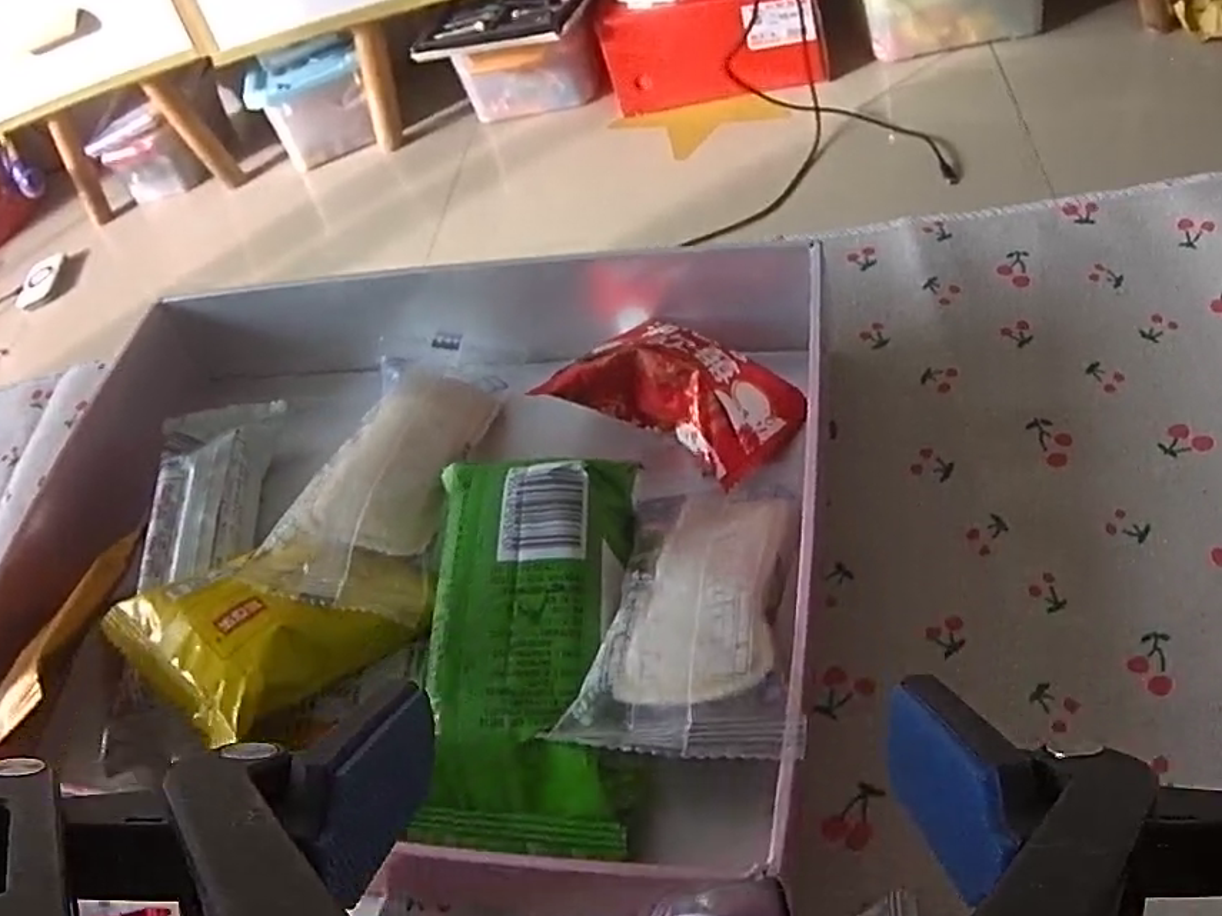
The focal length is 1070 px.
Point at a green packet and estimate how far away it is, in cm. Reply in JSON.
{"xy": [535, 538], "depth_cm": 25.9}
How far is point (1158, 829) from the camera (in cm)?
8.1
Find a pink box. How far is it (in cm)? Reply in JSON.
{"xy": [305, 343], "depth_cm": 37.5}
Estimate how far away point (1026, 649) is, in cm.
25.9
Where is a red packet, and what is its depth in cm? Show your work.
Pixel: (655, 376)
Edge pixels: (593, 352), (783, 446)
Span in the image = sqrt((783 - 593)^2 + (446 - 352)^2) = 212 px
Actual span: about 6.2 cm
Distance from the camera = focal length * actual span / span in the image = 1070 * 6.2 / 212 = 31.3 cm
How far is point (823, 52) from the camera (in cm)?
104.2
